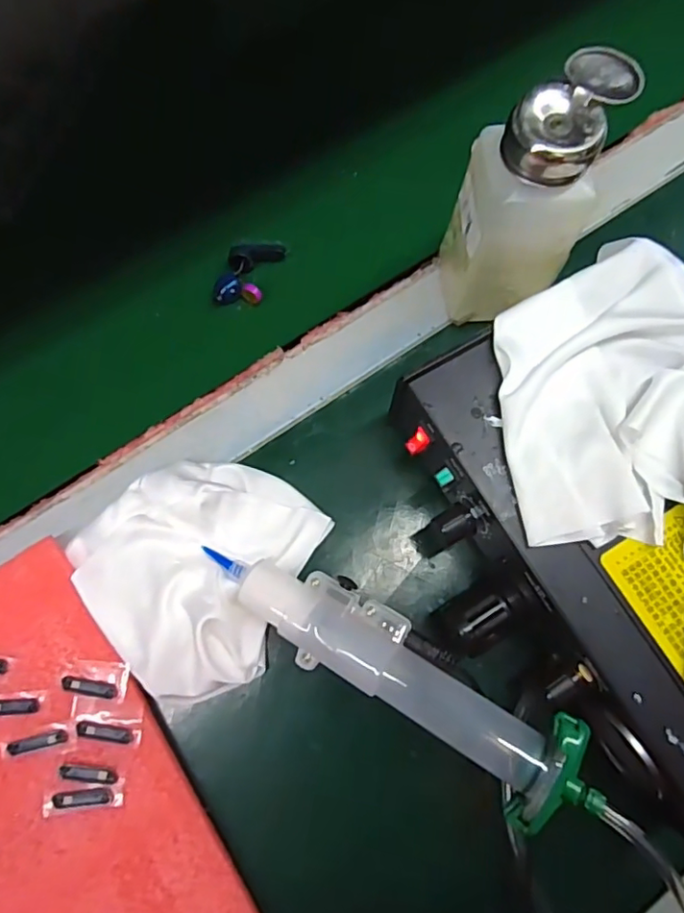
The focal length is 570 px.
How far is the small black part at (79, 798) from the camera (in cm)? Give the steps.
Opposite edges: (51, 801), (113, 796)
Actual size ≈ 2.9 cm
Size in pixels = √((113 − 51)² + (801 − 796)²) = 62 px
Depth = focal length × actual size ÷ size in pixels = 570 × 2.9 ÷ 62 = 26.7 cm
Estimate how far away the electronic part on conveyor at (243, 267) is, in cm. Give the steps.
Opposite edges: (213, 302), (285, 247)
Actual size ≈ 5.6 cm
Size in pixels = √((285 − 213)² + (302 − 247)²) = 91 px
Depth = focal length × actual size ÷ size in pixels = 570 × 5.6 ÷ 91 = 35.1 cm
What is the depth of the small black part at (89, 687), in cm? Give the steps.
Opposite edges: (62, 683), (117, 692)
Actual size ≈ 2.8 cm
Size in pixels = √((117 − 62)² + (692 − 683)²) = 56 px
Depth = focal length × actual size ÷ size in pixels = 570 × 2.8 ÷ 56 = 28.5 cm
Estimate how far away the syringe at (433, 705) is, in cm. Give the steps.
Opposite edges: (259, 561), (602, 817)
Actual size ≈ 19.9 cm
Size in pixels = √((602 − 259)² + (817 − 561)²) = 428 px
Depth = focal length × actual size ÷ size in pixels = 570 × 19.9 ÷ 428 = 26.5 cm
